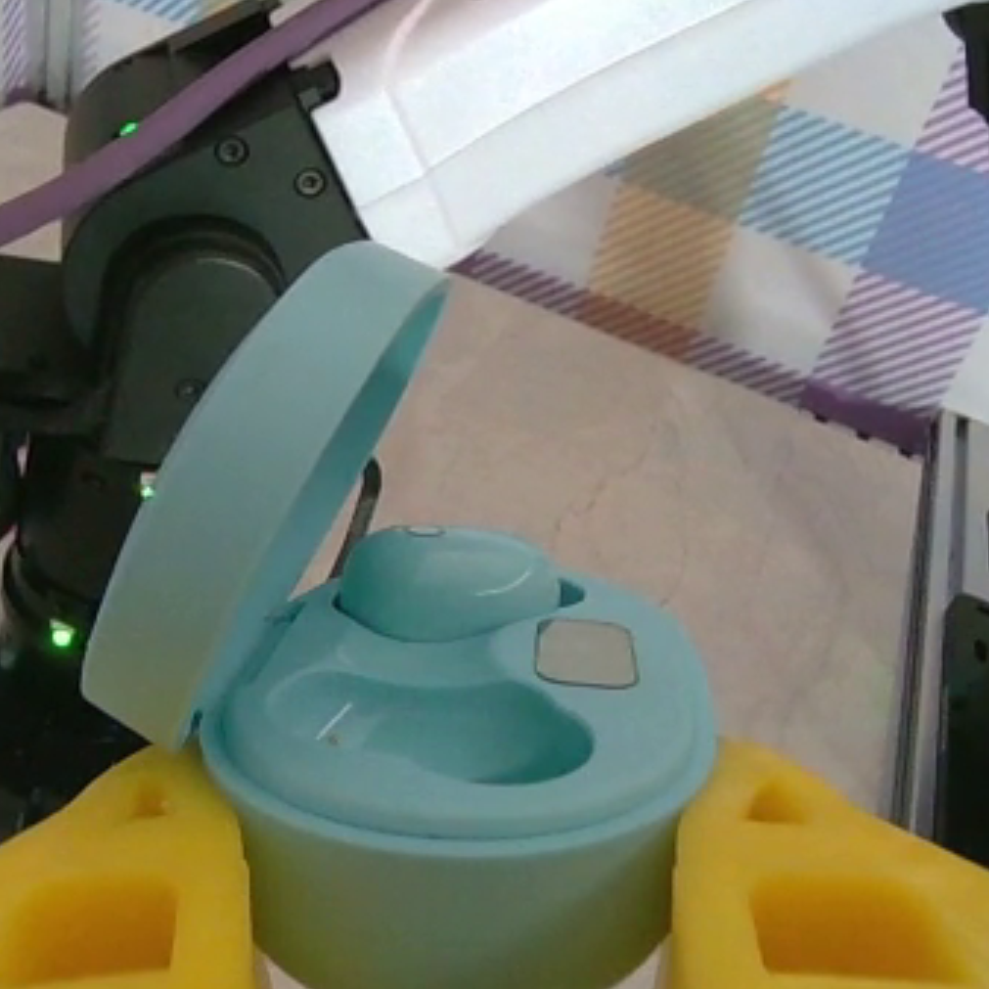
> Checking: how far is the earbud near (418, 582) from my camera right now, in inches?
3.9 inches
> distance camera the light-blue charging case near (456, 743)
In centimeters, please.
8.7 centimeters
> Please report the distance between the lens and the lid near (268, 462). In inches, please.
3.2 inches
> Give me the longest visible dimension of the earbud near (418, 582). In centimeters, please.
1.9 centimeters
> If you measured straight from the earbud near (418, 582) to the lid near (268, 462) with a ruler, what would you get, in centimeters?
2.2 centimeters
